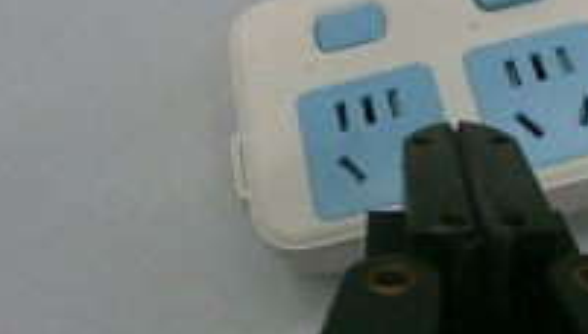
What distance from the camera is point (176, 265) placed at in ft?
0.603

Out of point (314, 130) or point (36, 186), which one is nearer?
point (314, 130)

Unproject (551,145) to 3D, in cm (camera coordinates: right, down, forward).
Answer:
(5.8, -0.5, 13.6)

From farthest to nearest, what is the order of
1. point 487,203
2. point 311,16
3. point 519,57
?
point 311,16, point 519,57, point 487,203

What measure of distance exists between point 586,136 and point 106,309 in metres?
0.133

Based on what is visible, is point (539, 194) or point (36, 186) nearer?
point (539, 194)

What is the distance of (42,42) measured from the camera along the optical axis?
22.8 centimetres

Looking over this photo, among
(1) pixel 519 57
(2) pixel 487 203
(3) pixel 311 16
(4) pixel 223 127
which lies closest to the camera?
(2) pixel 487 203

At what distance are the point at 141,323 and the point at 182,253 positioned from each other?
0.021 m

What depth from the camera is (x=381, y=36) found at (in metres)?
0.159

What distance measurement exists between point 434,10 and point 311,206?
59mm

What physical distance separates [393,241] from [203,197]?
0.108 m

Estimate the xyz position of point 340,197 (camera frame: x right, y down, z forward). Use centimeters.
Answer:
(1.1, 0.7, 14.6)

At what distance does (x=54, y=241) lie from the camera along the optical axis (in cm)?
19.6

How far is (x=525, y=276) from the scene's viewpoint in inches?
3.02

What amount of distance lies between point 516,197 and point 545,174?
0.057m

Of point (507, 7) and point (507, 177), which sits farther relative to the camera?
point (507, 7)

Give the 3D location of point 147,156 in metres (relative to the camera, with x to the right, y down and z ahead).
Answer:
(-0.042, -0.003, 0.200)

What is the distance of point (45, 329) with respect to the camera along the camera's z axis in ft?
0.612

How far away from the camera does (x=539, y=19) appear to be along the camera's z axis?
0.489 feet

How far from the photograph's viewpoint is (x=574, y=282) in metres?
0.068

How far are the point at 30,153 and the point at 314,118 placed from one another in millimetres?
101

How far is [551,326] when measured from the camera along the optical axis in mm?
69
